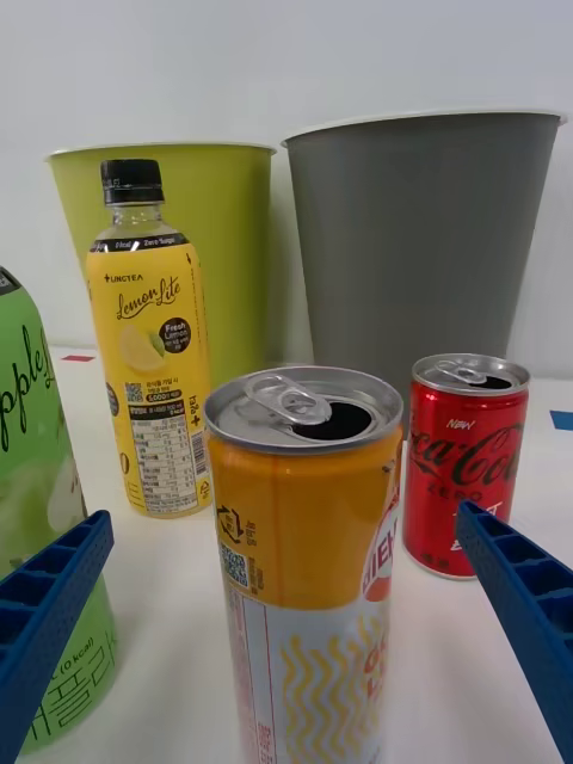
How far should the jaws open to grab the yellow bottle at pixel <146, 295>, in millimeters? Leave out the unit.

60

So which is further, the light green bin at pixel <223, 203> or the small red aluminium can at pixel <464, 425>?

light green bin

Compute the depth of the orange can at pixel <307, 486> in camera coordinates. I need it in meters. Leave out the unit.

0.104

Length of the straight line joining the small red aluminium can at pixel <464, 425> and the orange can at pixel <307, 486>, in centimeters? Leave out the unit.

12.5

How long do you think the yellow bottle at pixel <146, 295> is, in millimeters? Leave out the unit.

205

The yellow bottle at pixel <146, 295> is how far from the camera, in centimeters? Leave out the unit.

24.4

